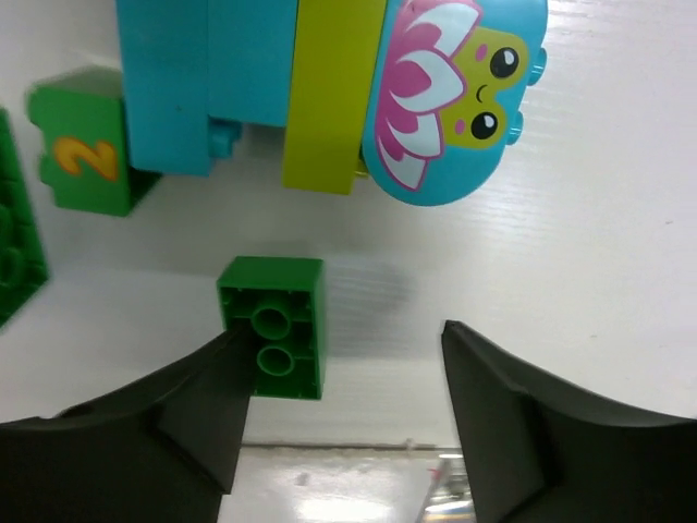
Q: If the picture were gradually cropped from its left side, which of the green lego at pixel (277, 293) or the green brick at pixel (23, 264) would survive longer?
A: The green lego.
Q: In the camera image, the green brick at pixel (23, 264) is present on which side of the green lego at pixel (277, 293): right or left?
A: Left.
